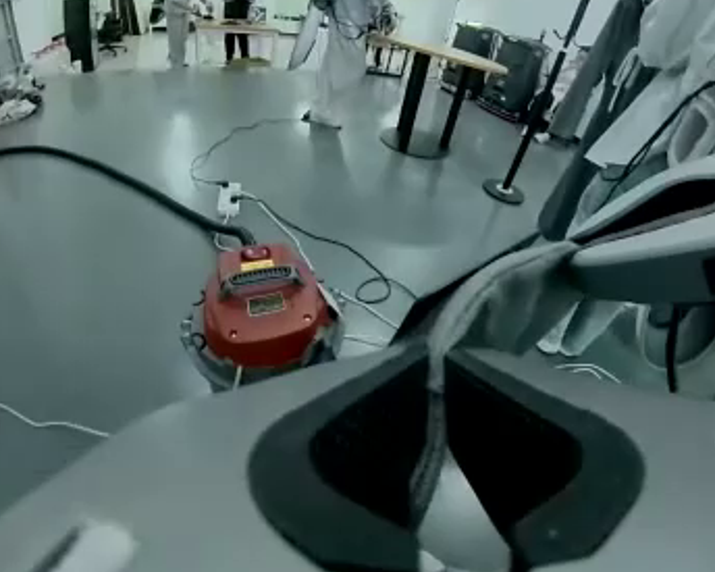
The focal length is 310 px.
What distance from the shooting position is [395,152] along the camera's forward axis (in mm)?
2066

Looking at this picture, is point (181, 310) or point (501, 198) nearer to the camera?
point (181, 310)

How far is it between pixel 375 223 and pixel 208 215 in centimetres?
74.4

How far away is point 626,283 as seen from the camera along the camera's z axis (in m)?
0.11

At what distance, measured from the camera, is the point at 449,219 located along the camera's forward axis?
1580mm

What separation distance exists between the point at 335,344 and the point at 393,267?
2.297 ft

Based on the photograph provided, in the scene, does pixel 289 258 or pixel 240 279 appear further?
pixel 289 258

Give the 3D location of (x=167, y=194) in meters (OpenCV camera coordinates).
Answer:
(-0.908, -0.377, 1.388)

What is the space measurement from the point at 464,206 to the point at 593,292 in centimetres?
170.7

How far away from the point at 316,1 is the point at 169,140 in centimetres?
127.4

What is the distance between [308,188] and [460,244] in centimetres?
82.6

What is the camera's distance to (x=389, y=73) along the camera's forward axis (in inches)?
157.83

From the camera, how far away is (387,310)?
3.720ft

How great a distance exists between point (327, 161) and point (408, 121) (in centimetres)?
70.3

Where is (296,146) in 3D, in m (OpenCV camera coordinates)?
(-0.423, -0.866, 1.900)

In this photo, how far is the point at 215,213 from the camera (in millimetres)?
1354

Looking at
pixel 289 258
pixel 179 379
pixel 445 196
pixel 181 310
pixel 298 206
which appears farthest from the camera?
pixel 445 196

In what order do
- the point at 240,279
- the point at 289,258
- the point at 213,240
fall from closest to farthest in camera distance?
1. the point at 240,279
2. the point at 289,258
3. the point at 213,240

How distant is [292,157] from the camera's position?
1.80m

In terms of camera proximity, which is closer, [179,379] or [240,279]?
[240,279]

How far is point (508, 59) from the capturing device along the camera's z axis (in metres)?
2.95

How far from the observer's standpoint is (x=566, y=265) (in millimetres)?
138

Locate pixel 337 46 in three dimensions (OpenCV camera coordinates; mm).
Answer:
(-209, -1566, 1729)
